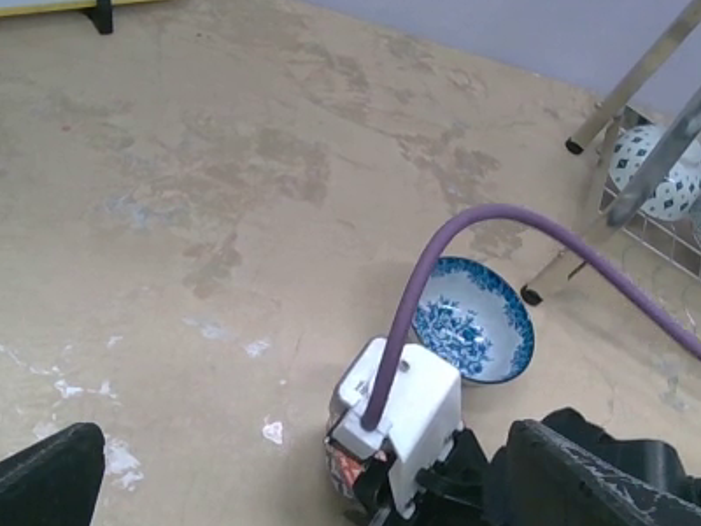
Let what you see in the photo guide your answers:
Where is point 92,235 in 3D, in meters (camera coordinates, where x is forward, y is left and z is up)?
(0.531, 0.202, 0.021)

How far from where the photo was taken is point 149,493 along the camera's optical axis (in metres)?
0.439

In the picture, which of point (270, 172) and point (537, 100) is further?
point (537, 100)

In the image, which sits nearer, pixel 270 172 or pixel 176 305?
pixel 176 305

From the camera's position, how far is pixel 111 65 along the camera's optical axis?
63.9 cm

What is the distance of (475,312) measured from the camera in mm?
606

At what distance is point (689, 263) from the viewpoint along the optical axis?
81.2 cm

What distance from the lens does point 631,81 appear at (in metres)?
0.764

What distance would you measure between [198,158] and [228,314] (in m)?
0.159

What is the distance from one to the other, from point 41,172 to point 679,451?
2.042 ft

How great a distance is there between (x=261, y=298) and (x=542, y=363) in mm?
271

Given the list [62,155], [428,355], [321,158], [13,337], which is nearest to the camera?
[428,355]

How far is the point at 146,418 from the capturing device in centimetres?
46.7

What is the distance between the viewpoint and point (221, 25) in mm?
728

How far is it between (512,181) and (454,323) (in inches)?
9.30

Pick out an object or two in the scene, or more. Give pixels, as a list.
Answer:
- purple cable (623,281)

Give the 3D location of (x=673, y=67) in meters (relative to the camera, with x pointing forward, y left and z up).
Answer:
(0.942, -0.436, 0.262)

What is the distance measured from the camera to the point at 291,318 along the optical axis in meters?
0.558
